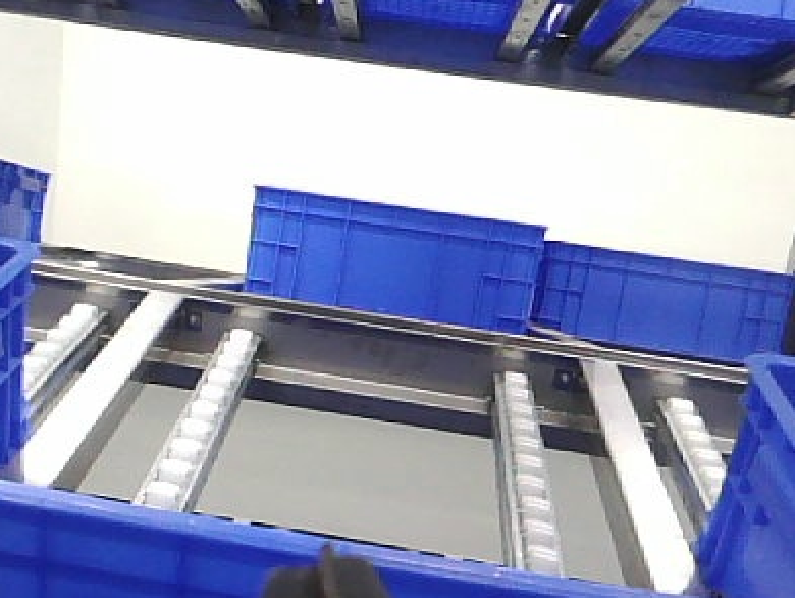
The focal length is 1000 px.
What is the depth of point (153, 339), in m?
1.013
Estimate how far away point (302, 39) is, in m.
2.051
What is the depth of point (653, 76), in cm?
204.4
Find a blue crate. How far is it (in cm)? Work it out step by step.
Location: (392, 260)
Edges: (251, 239), (536, 281)
Apparent size = √((536 - 251)² + (281 - 239)²) = 288 px
Actual size ≈ 42.7 cm
Distance = focal length × actual size / apparent size = 1000 × 42.7 / 288 = 148.3 cm
